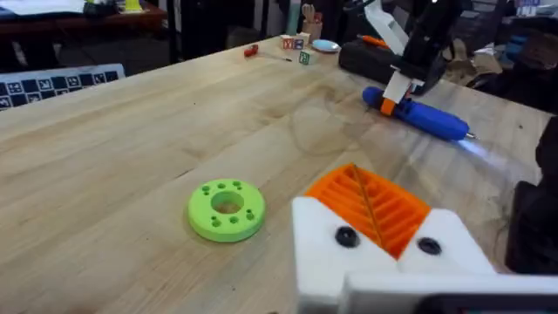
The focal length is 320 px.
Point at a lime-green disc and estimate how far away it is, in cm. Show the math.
Pixel: (225, 209)
Endpoints: (187, 210), (264, 210)
Span in the image = 264 - 187 = 77 px
Real span ≈ 8.6 cm
Distance = focal length × real span / span in the image = 320 × 8.6 / 77 = 35.7 cm
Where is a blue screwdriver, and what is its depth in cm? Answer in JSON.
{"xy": [429, 119], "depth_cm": 59.1}
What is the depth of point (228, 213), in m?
0.378
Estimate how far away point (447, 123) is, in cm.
57.8
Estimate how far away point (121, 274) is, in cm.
30.4
